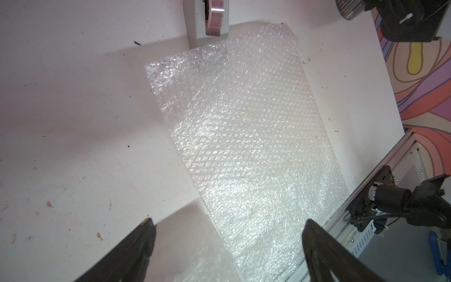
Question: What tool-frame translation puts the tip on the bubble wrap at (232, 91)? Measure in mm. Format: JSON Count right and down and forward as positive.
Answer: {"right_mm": 12, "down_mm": -34, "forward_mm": 214}

